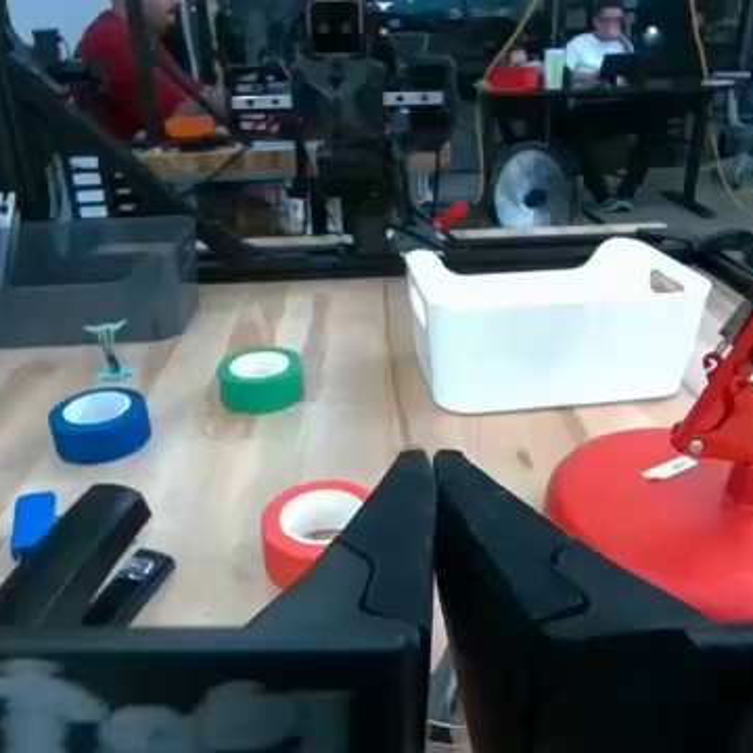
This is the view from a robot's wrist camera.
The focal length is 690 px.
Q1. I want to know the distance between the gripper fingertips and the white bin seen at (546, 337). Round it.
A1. 35 centimetres away.

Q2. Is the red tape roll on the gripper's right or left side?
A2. Pretty sure it's left.

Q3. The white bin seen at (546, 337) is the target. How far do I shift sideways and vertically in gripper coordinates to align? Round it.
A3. It's 10 centimetres right and 8 centimetres down.

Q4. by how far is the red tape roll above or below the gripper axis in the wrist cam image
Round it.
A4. Should be 14 centimetres down.

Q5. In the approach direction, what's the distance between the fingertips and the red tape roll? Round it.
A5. I'd say 21 centimetres.

